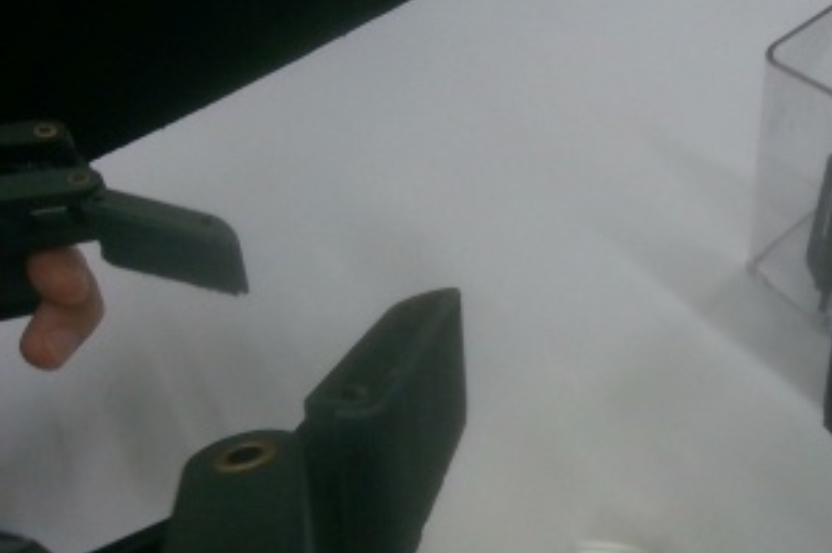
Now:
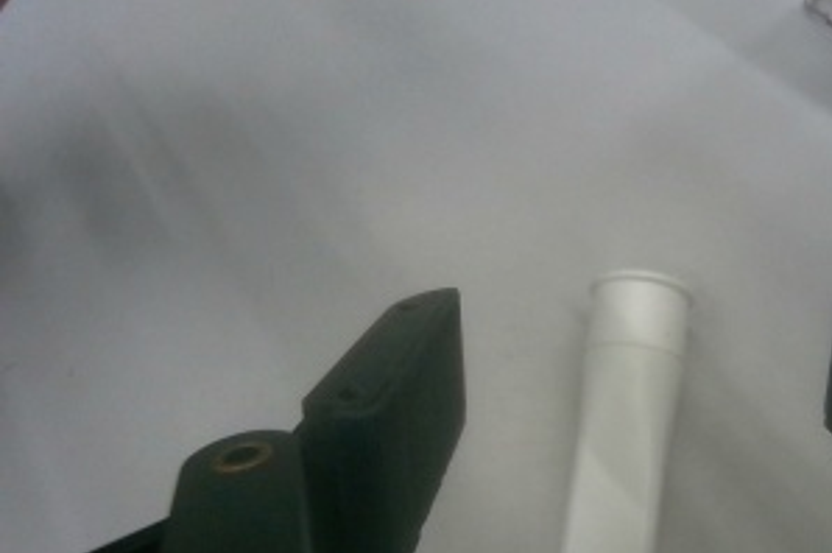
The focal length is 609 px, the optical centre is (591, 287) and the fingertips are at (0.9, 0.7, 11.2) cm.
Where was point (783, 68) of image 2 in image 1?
[731, 325]
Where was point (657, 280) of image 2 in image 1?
[623, 551]
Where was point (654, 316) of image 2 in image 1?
out of view
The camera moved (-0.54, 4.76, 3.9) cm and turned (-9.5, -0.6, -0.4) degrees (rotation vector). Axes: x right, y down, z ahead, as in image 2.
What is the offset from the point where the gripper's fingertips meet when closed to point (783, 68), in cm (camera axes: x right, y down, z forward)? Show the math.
Match in image 1: (731, 325)
Lens distortion: small
Without the rotation = (731, 325) rotated by (9.5, 0.6, 0.4) degrees = (738, 225)
Shift in y = 225 - 68 = 157 px
Pixels from centre = 225 - 287 = -62 px
Depth = (focal length × move down - pixels from centre × move ahead) / shift = (609 × 4.76 - (-62) × 3.9) / 157 = (2898.84 - (-241.8)) / 157 = 3140.64 / 157 = 20.0 cm
Right of the camera = (x - centre x) × depth / focal length = (783 - 591) × 20.0 / 609 = 6.3 cm
Down from the camera = (y - centre y) × depth / focal length = (68 - 287) × 20.0 / 609 = -7.2 cm
Offset = (right, down, depth) - fingertips = (6.3, -7.2, 20.0) - (0.9, 0.7, 11.2) = (5.4, -7.9, 8.8) cm
Between the fingers? no
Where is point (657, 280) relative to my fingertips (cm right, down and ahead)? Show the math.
Match in image 1: (623, 551)
Lens distortion: small
Without the rotation = (623, 551) rotated by (9.5, 0.6, 0.4) degrees = (626, 438)
Shift in y = 438 - 280 = 158 px
Pixels from centre = 438 - 287 = 151 px
Depth = (focal length × move down - pixels from centre × move ahead) / shift = (609 × 4.76 - 151 × 3.9) / 158 = (2898.84 - 588.9) / 158 = 2309.94 / 158 = 14.6 cm
Right of the camera = (x - centre x) × depth / focal length = (657 - 591) × 14.6 / 609 = 1.6 cm
Down from the camera = (y - centre y) × depth / focal length = (280 - 287) × 14.6 / 609 = -0.2 cm
Offset = (right, down, depth) - fingertips = (1.6, -0.2, 14.6) - (0.9, 0.7, 11.2) = (0.7, -0.9, 3.4) cm
Between the fingers? no
